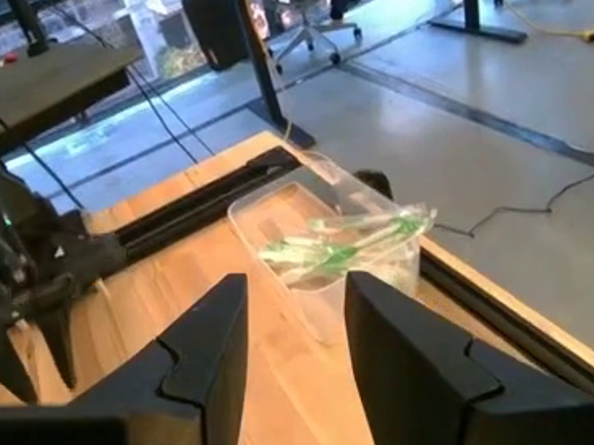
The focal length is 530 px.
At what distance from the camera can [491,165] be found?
2128 millimetres

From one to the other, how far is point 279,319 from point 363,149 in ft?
6.512

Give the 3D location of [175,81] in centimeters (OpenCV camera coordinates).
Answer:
(-90.6, -104.9, 378.9)

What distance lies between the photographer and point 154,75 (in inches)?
145.64

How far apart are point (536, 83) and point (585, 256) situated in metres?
1.212

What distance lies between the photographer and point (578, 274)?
1.600m

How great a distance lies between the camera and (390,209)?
20.25 inches

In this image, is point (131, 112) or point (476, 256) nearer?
point (476, 256)

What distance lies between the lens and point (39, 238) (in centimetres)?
62.5

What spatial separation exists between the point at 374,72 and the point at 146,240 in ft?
8.764

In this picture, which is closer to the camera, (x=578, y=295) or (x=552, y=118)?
(x=578, y=295)

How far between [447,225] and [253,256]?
1399mm

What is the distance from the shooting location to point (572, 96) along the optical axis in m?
2.366

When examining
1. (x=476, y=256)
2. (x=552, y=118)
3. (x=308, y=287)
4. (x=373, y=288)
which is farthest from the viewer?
(x=552, y=118)

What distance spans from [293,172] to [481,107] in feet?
6.637

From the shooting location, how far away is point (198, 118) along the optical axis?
10.621 ft

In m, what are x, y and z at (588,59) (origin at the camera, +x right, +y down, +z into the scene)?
(1.408, -0.796, 2.606)

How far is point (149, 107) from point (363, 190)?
330.6 cm

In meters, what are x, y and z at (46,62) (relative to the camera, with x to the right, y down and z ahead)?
(-0.610, -0.389, 1.204)

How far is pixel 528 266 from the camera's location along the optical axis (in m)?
1.666

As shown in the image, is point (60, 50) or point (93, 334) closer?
point (93, 334)

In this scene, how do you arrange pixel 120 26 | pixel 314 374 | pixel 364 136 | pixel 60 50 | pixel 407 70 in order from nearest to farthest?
pixel 314 374 → pixel 60 50 → pixel 364 136 → pixel 407 70 → pixel 120 26

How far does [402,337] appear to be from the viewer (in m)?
0.076
